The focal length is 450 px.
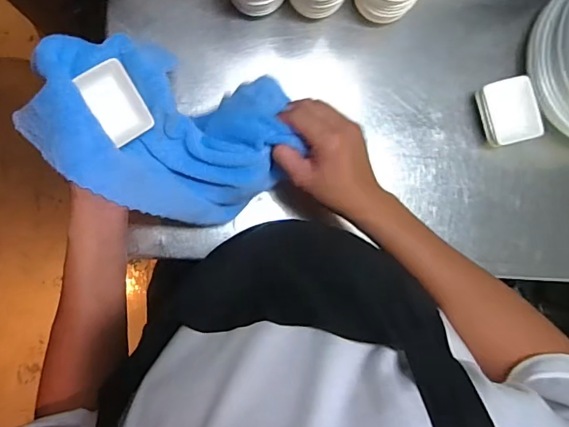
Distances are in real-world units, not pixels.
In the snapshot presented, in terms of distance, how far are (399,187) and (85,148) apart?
16.48 inches

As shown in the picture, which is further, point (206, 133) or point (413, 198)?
point (413, 198)

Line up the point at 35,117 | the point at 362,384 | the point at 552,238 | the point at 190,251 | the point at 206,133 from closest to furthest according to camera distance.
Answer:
1. the point at 362,384
2. the point at 35,117
3. the point at 206,133
4. the point at 190,251
5. the point at 552,238

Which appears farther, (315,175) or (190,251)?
(190,251)

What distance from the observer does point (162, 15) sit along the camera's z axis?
1.946 ft

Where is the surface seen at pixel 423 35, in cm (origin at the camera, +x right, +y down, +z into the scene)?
(17.4, -23.2, 63.4)

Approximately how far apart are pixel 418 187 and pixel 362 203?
189 millimetres

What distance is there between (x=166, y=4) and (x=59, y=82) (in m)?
0.26

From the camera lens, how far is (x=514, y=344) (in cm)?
44.5

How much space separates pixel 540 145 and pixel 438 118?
13.0 cm

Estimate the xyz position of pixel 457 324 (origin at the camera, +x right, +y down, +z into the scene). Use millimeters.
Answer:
(153, 102, 454)

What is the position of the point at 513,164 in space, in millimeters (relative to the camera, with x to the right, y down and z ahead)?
(288, -63, 657)

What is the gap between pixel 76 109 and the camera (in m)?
0.40

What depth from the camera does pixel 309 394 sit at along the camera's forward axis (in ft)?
0.91

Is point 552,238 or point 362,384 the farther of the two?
point 552,238

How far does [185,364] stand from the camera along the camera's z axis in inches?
11.10

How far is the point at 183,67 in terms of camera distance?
0.60 m

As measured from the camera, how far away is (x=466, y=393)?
275 mm

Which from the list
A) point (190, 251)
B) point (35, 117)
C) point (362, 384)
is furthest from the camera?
point (190, 251)

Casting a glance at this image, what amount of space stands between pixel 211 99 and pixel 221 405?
17.61 inches

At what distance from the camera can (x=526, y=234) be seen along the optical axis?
2.160 ft

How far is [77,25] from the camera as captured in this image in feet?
1.98

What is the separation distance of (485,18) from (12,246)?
1.44 m
